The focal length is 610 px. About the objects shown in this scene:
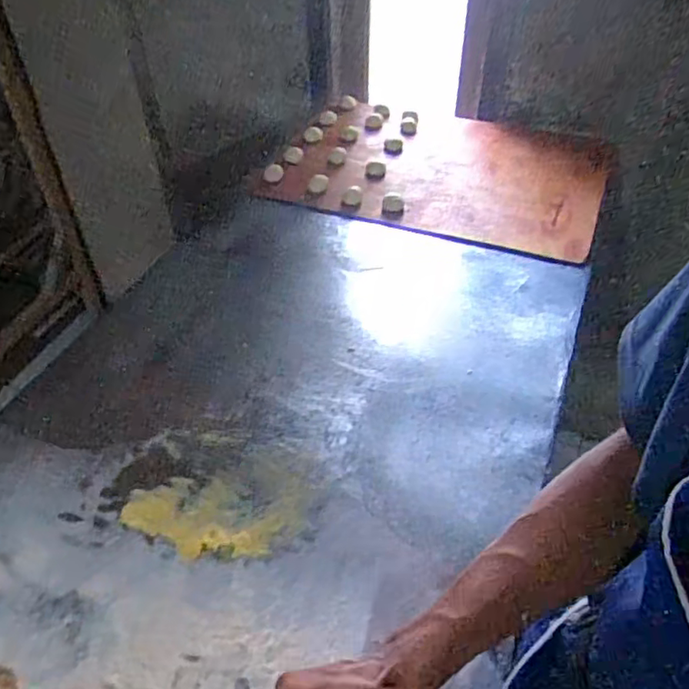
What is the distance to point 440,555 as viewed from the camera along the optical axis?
59.3cm

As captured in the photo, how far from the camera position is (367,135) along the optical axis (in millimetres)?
1235

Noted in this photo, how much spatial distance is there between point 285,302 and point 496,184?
0.505m

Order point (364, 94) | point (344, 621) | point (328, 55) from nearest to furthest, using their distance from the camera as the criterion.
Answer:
point (344, 621) < point (328, 55) < point (364, 94)

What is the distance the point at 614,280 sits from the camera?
90.7 cm

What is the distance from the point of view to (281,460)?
66.3 cm

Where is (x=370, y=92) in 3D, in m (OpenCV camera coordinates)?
(0.055, -0.542, 1.305)

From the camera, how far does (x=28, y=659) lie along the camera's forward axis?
53.8cm

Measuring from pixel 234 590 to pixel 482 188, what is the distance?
0.825 m

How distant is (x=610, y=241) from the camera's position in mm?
948

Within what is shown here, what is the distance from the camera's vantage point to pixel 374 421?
0.713 metres

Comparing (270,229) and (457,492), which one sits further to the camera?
(270,229)

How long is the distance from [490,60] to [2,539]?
114.2 centimetres

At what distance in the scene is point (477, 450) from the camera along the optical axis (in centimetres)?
68.7

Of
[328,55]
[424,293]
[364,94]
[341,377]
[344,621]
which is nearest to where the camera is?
[344,621]

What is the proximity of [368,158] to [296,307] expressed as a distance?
452 millimetres

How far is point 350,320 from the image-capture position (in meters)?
0.845

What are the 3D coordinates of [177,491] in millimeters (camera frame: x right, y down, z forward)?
(-178, 157, 647)

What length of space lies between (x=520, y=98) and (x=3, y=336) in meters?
1.104

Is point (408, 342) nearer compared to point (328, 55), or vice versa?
point (408, 342)

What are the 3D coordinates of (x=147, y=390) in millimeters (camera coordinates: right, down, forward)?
(-235, 54, 722)

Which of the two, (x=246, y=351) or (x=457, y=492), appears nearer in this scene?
(x=457, y=492)

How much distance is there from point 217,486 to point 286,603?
147 mm
